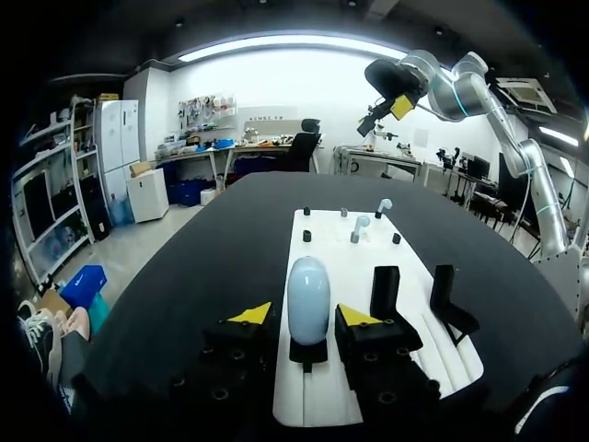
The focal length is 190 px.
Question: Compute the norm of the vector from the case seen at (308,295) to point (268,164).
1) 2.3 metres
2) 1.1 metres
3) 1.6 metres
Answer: 1

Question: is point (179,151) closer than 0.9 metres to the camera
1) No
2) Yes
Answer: 1

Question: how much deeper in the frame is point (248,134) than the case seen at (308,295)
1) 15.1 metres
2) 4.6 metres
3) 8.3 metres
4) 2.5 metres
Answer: 4

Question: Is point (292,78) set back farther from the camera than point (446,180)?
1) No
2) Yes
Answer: 1

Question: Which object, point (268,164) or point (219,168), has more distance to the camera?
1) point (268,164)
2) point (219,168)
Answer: 2

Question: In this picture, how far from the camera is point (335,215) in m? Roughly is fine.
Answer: 0.3 metres

